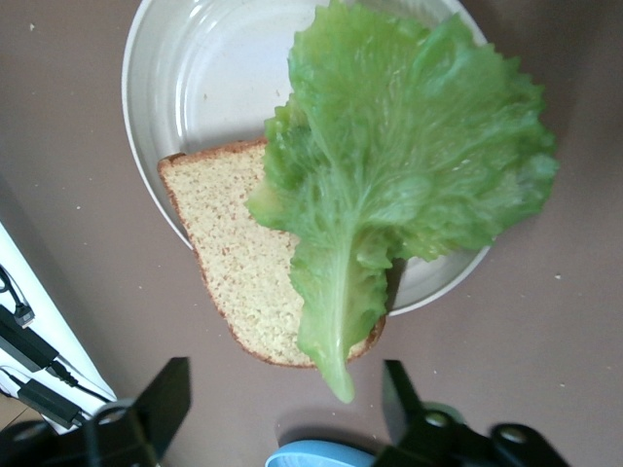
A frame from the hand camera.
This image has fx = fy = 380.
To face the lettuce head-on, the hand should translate 4.8 cm to the right and 9.5 cm up.
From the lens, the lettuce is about 14.6 cm away.
